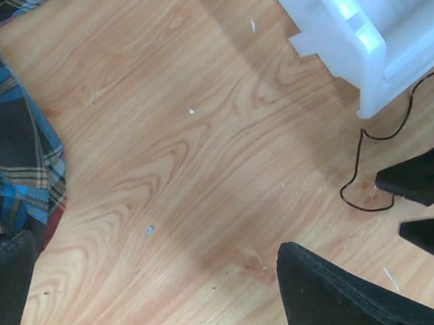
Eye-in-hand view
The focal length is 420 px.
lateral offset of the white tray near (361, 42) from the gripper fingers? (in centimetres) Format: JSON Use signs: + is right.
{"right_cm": 9.2}

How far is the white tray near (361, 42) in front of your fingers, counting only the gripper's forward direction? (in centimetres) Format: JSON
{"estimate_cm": 9.6}

